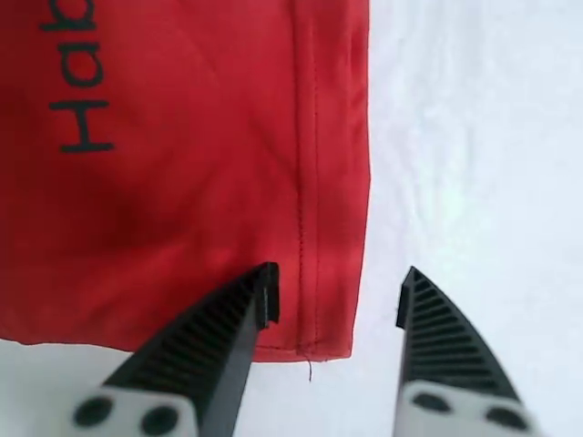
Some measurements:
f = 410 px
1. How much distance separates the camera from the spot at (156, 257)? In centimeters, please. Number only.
14.3
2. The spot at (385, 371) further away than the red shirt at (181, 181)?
yes
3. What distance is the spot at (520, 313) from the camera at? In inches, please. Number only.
7.1
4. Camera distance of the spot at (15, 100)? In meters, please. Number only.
0.123
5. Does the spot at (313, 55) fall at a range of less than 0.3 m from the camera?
yes
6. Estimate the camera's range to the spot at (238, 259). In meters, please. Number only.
0.146
